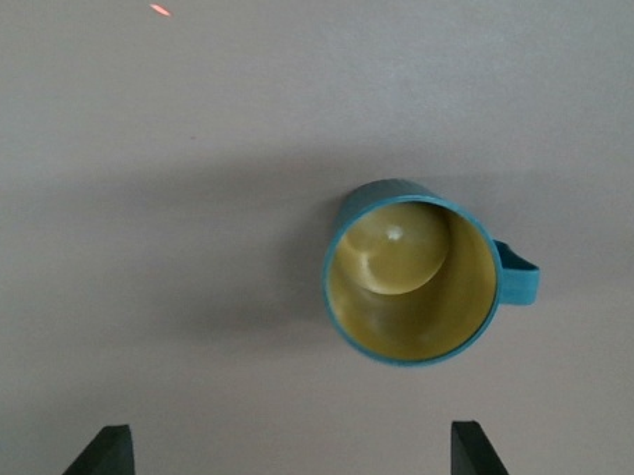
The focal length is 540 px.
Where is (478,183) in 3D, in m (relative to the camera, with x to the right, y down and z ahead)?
(0.100, -0.033, 0.330)

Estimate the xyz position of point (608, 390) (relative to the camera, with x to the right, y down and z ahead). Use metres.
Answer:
(0.195, 0.103, 0.354)

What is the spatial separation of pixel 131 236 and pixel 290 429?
0.558ft

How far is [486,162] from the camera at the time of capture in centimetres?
32.7

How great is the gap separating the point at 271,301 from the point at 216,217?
0.07 m

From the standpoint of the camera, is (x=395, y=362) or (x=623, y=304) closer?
(x=395, y=362)

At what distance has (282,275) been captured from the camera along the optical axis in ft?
1.15

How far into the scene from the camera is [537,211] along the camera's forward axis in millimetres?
332

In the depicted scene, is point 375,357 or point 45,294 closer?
point 375,357

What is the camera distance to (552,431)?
363 millimetres

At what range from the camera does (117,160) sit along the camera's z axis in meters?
0.34

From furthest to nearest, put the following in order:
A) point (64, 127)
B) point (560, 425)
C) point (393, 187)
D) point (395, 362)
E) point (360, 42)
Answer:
point (560, 425) > point (64, 127) > point (360, 42) > point (393, 187) > point (395, 362)

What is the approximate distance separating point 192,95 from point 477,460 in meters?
0.27

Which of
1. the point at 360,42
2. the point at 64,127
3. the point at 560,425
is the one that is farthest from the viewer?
the point at 560,425

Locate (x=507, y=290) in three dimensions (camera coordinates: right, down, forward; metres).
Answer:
(0.091, 0.025, 0.256)

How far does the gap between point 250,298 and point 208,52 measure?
15.6cm

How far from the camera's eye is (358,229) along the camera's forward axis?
33.5 cm

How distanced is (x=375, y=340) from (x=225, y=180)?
0.14 metres

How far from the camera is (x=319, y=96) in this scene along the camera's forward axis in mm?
324

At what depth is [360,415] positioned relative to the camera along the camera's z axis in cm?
36.9

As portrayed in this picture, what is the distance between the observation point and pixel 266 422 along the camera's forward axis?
1.228 feet

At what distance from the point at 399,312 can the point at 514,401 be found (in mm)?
115

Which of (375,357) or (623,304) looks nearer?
(375,357)
